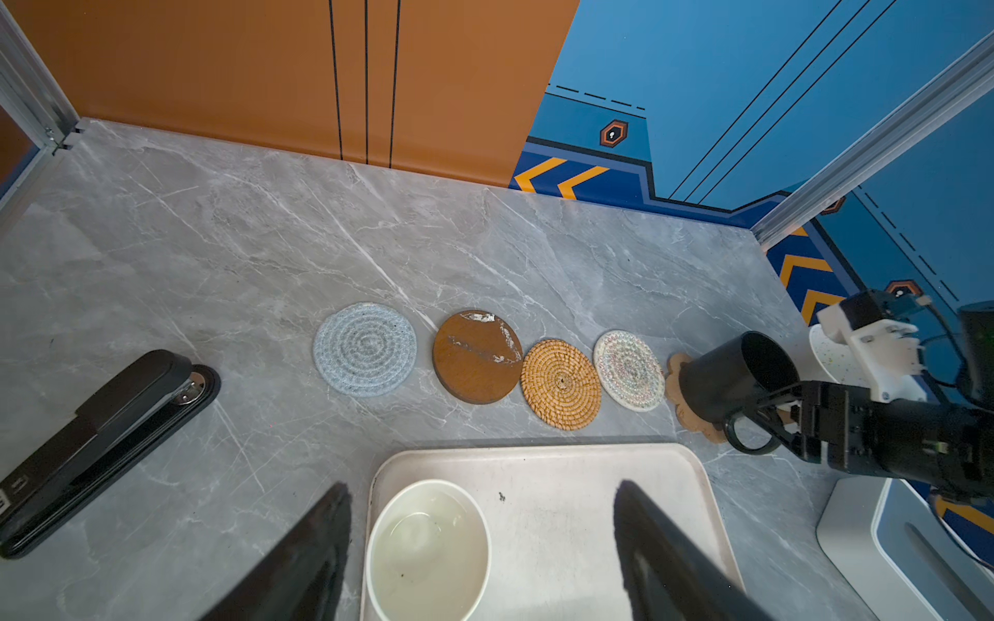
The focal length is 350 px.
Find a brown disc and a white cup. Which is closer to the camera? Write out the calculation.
Brown disc: pixel (478, 348), depth ≈ 41.5 cm
White cup: pixel (429, 537), depth ≈ 31.5 cm
Compare the depths: 31.5 < 41.5
Closer to the camera: white cup
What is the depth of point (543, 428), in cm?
40.0
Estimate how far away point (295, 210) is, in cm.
45.4
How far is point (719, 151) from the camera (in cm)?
60.3
